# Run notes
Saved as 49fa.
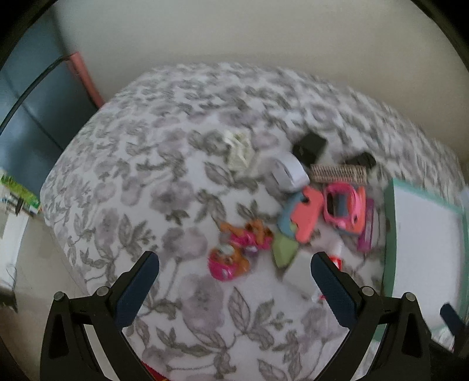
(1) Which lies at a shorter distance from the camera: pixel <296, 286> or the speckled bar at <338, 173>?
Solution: pixel <296, 286>
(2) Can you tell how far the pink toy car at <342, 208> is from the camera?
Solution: ~19.8 cm
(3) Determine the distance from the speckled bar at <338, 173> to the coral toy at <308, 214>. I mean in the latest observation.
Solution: ~7.3 cm
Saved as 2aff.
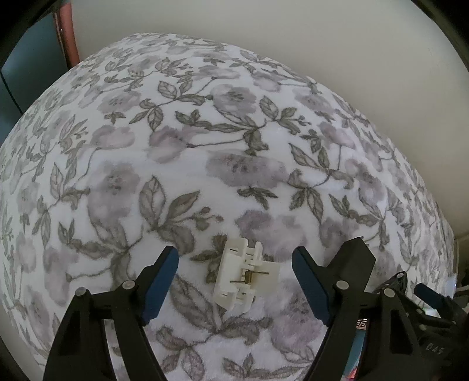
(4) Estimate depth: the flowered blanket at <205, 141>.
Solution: ~17.9 cm
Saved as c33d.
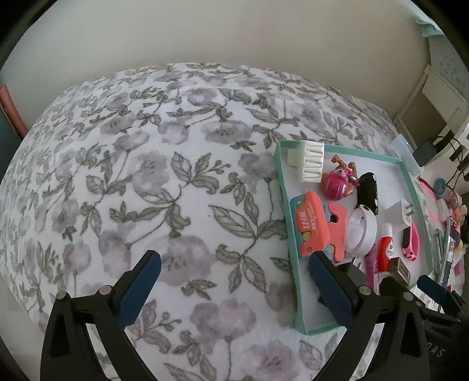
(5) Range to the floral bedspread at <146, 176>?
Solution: ~21.9 cm
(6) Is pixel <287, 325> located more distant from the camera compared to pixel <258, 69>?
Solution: no
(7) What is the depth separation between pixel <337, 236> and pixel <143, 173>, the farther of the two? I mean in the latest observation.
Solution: ~4.7 cm
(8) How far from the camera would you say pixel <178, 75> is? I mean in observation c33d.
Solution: ~34.5 cm
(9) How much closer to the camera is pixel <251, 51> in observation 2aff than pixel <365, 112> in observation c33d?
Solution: 5.3 cm
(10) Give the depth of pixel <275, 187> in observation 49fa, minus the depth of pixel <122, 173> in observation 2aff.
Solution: 8.9 cm
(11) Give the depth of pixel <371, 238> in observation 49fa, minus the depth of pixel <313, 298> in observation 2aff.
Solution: 11.3 cm
